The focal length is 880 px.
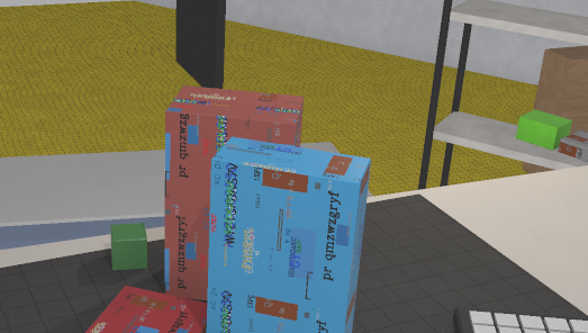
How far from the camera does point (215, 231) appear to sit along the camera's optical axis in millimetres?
574

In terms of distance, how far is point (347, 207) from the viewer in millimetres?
543

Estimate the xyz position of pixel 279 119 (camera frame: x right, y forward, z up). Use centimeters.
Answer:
(-1.1, 63.8, 3.4)

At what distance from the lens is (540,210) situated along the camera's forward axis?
2.958 feet

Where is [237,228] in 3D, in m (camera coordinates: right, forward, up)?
(-0.037, 0.569, -0.041)

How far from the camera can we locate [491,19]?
179.0 centimetres

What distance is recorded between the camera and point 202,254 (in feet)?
2.251

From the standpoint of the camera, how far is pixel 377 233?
830 mm

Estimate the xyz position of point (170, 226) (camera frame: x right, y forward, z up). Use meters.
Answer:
(-0.096, 0.679, -0.047)

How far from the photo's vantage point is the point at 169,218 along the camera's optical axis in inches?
26.63

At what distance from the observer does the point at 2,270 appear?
0.723m

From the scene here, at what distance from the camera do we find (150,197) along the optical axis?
167.5 cm
